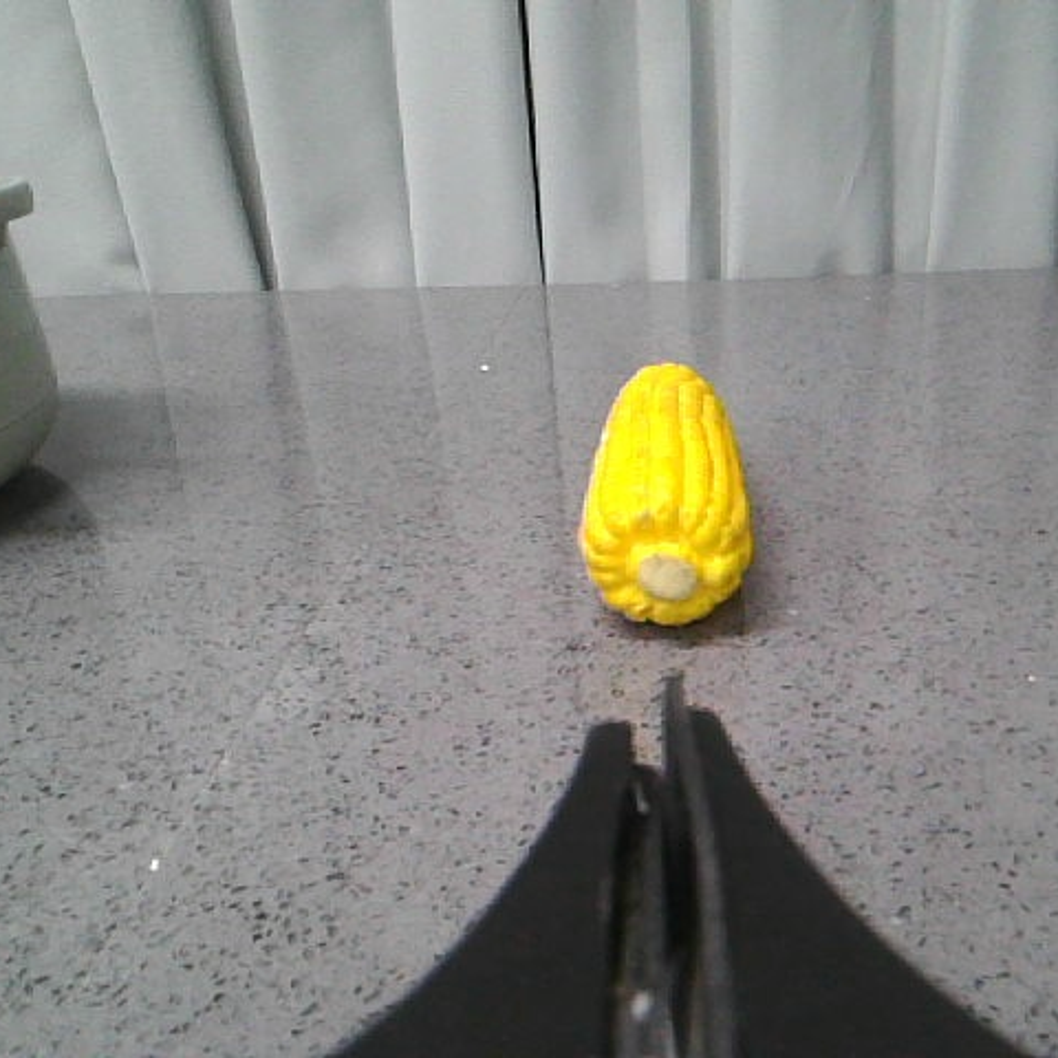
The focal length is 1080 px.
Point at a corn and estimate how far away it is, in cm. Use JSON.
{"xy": [666, 497], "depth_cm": 30.7}
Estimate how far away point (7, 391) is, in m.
0.41
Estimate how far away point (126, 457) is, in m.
0.48
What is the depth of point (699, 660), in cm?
30.9
